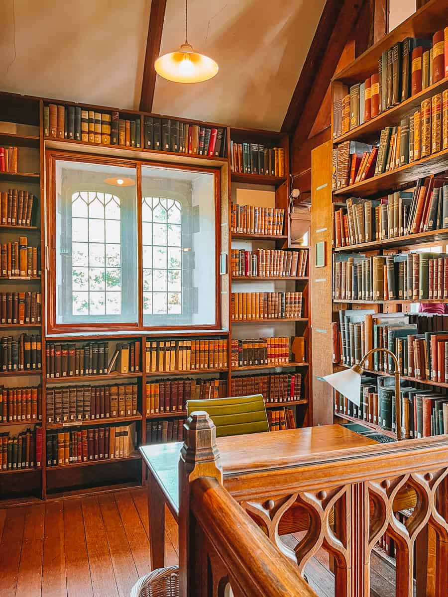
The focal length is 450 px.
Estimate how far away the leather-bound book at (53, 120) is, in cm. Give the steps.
Opposite edges: (52, 104), (52, 138)
True span ~ 25.3 cm
Span in pixels = 138 - 104 = 34 px
Distance = focal length * true span / span in pixels = 450 * 25.3 / 34 = 334.9 cm
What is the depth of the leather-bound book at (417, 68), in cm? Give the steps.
Opposite edges: (417, 47), (416, 94)
True span ~ 23.9 cm
Span in pixels = sqrt((417 - 416)**2 + (94 - 47)**2) = 47 px
Distance = focal length * true span / span in pixels = 450 * 23.9 / 47 = 228.8 cm
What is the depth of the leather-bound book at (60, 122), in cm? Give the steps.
Opposite edges: (61, 105), (60, 139)
True span ~ 25.2 cm
Span in pixels = sqrt((61 - 60)**2 + (139 - 105)**2) = 34 px
Distance = focal length * true span / span in pixels = 450 * 25.2 / 34 = 333.5 cm
